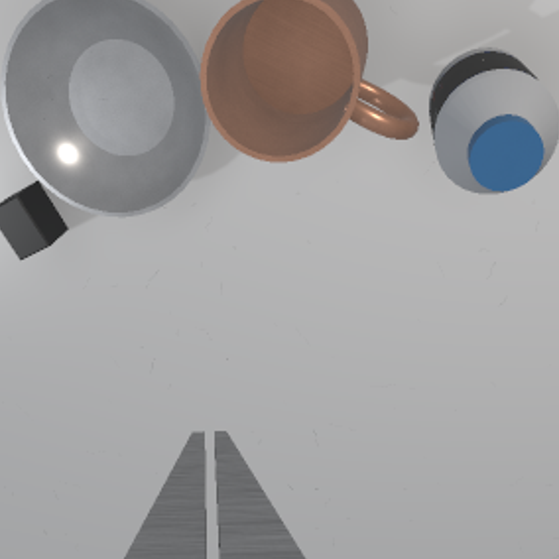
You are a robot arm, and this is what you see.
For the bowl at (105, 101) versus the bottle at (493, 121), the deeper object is the bowl.
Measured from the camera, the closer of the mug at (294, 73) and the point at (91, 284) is the mug at (294, 73).
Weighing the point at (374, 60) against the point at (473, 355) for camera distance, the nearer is the point at (374, 60).
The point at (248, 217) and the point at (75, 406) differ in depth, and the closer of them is the point at (248, 217).
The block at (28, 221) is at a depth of 47 cm.
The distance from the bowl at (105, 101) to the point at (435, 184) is 21 cm.
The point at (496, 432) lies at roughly 53 cm from the camera.
